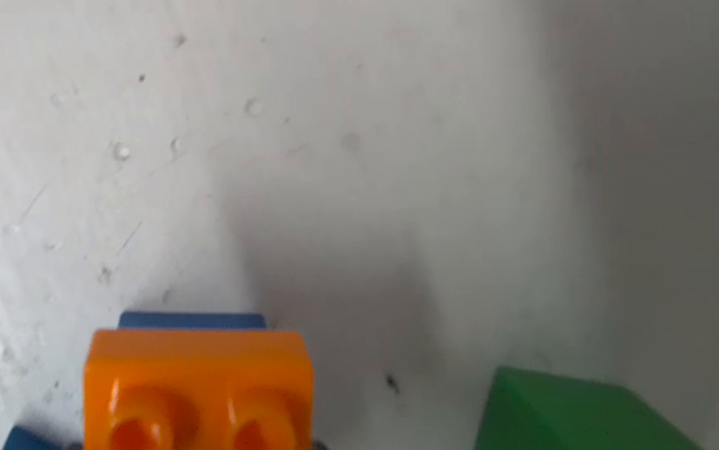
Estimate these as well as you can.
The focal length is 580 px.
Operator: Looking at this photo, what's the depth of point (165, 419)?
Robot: Roughly 7.4 cm.
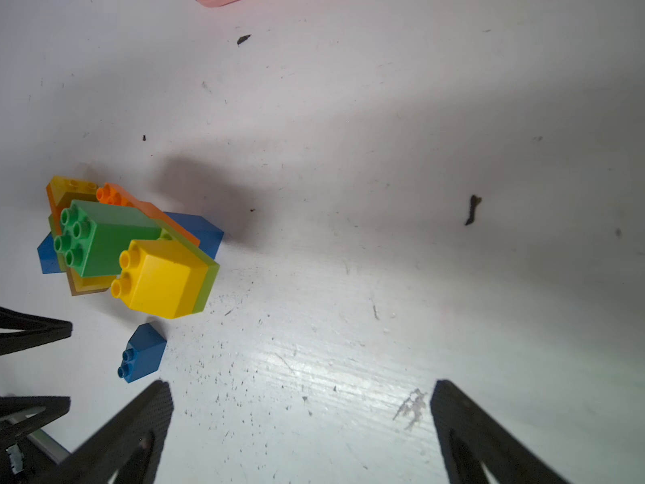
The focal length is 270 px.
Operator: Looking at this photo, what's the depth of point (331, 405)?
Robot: Roughly 19.0 cm.
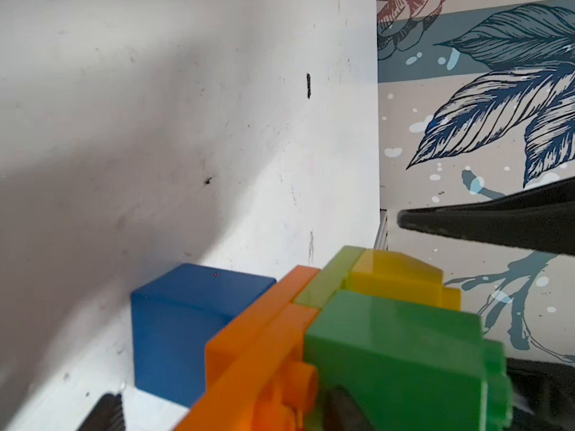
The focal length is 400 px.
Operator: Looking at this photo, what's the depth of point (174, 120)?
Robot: Roughly 13.6 cm.
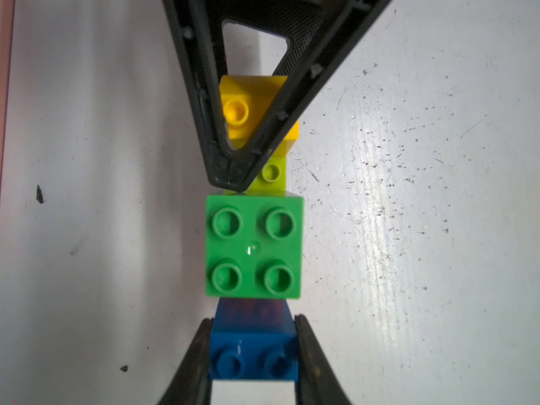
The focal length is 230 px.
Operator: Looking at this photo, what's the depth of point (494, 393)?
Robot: Roughly 17.6 cm.
